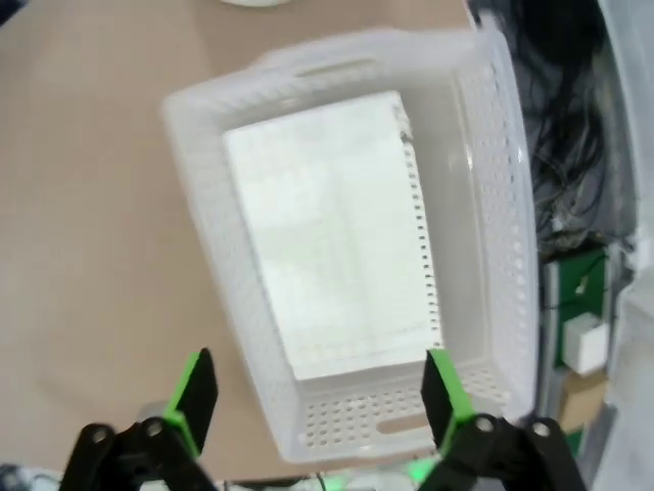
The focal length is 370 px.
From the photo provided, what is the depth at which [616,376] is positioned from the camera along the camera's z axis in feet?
3.96

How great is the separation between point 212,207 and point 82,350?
25.8 centimetres

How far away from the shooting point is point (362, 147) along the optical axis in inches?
10.85

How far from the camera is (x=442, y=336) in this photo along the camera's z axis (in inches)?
12.66

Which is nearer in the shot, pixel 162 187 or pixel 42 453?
pixel 162 187

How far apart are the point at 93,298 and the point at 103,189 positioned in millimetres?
110

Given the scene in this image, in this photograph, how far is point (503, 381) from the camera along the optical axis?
29.7cm

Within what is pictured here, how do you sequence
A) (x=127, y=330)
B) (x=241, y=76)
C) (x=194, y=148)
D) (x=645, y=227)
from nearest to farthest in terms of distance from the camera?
1. (x=241, y=76)
2. (x=194, y=148)
3. (x=127, y=330)
4. (x=645, y=227)

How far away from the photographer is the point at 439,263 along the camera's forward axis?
302 mm

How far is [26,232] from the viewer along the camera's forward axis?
0.30 m

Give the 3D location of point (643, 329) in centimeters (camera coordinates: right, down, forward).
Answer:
(120.2, 28.5, 103.0)

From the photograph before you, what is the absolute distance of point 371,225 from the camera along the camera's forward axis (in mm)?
292

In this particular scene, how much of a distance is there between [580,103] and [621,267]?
0.63 meters

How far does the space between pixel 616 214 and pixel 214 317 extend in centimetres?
145.7

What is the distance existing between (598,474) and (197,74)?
2.34 m

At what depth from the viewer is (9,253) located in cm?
30.5

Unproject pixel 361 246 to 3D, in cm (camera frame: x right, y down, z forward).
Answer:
(2.6, -0.7, 29.7)

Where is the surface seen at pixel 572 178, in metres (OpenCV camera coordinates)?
(0.856, -0.268, 1.088)

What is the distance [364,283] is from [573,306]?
113.1 centimetres

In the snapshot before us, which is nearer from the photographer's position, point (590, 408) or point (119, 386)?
point (119, 386)

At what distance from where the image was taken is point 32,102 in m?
0.26

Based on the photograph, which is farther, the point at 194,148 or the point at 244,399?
the point at 244,399

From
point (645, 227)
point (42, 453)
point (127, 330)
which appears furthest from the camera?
point (645, 227)
